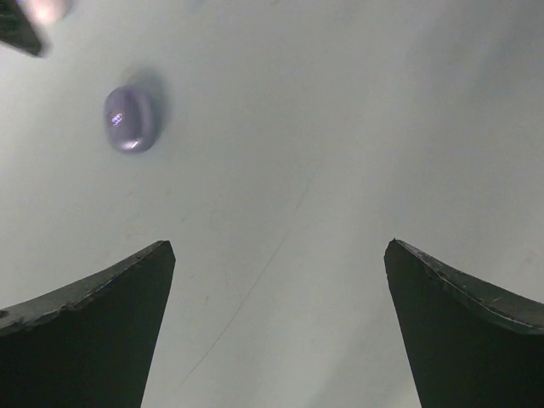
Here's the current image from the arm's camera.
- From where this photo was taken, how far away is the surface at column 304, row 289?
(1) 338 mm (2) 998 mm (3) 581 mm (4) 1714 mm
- (1)
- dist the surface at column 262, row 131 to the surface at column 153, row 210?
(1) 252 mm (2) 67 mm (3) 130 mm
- (3)
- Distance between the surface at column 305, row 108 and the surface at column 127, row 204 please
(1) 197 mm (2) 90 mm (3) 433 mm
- (1)
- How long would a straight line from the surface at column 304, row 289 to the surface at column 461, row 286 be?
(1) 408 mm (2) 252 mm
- (2)
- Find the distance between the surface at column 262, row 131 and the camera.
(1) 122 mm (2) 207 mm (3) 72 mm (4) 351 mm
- (4)
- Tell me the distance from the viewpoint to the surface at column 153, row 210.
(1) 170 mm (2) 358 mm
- (2)
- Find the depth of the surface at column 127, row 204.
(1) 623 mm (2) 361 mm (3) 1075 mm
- (2)
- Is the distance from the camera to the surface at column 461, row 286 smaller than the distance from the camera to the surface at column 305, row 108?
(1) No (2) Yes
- (2)
